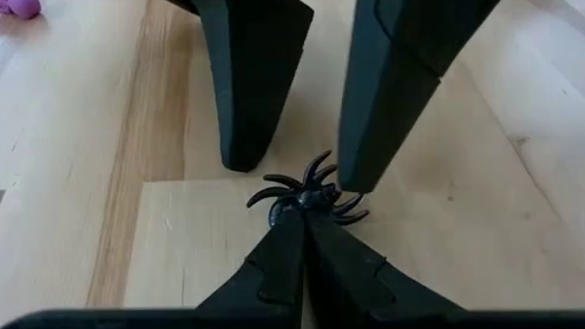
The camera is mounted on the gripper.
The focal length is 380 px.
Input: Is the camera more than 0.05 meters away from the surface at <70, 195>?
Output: Yes
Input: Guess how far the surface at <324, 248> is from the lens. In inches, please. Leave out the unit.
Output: 3.3
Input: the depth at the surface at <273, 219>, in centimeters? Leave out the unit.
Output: 11.5
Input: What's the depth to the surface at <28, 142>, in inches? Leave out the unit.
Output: 5.1
